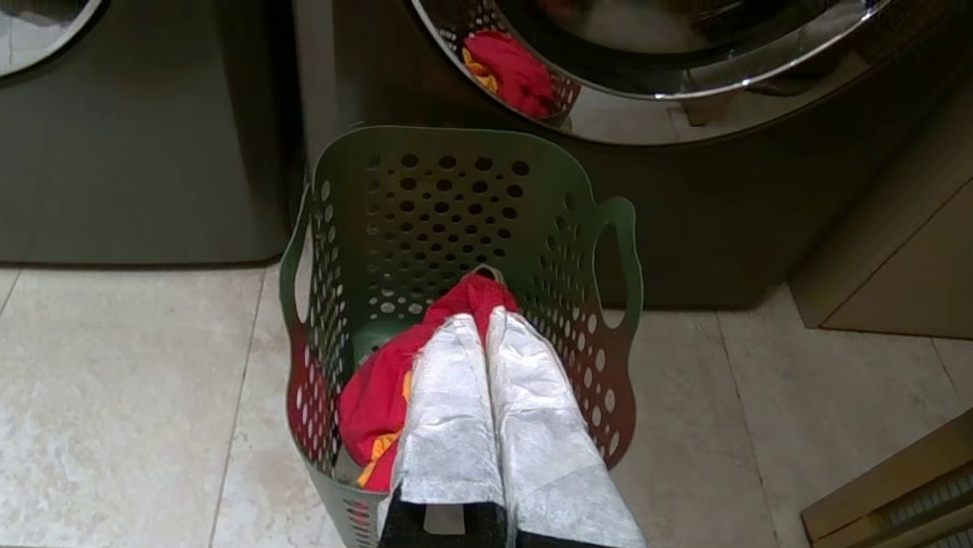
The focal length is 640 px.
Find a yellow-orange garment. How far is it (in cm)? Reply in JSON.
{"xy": [473, 65], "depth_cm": 64.7}
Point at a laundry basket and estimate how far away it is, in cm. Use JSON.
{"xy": [434, 201], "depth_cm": 76.1}
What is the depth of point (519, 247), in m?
0.802
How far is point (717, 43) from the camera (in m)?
0.648
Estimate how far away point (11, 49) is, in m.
0.636
